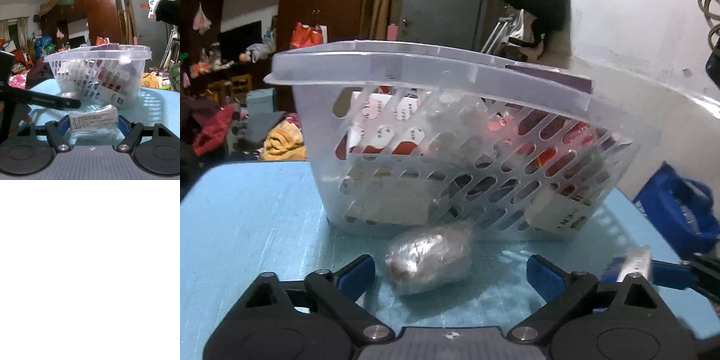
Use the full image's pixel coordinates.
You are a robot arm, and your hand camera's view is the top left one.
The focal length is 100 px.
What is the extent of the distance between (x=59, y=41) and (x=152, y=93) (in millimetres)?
3298

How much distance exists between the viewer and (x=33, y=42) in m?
2.887

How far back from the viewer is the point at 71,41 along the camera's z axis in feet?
9.605

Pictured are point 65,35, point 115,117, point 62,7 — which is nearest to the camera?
point 115,117

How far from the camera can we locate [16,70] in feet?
7.472

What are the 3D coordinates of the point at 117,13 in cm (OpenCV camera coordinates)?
(57.4, -168.9, 174.0)

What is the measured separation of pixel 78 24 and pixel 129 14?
1.595 meters

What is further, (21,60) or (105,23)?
(21,60)

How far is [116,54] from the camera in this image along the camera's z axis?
155mm

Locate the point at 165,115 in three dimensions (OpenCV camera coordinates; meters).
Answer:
(0.165, 0.054, 0.179)

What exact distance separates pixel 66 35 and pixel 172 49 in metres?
3.104

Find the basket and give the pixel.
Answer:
(99, 77)

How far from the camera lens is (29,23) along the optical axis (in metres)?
2.784

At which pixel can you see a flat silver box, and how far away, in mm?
(94, 120), 121 mm

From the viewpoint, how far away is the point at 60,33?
283.2 cm

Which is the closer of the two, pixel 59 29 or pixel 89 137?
pixel 89 137

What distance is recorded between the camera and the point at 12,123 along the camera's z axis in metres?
0.145

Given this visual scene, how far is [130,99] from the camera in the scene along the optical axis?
0.701ft

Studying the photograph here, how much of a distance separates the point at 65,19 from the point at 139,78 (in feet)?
10.354
